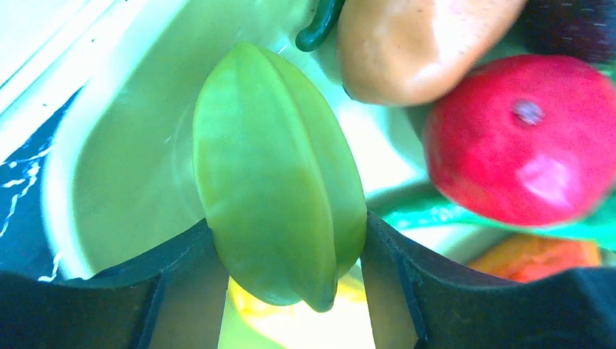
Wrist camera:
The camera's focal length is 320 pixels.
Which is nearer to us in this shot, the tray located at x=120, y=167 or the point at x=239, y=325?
the tray located at x=120, y=167

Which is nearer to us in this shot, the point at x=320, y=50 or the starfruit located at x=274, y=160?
the starfruit located at x=274, y=160

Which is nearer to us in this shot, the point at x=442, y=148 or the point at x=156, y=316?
the point at x=156, y=316

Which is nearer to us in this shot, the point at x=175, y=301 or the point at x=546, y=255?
the point at x=175, y=301

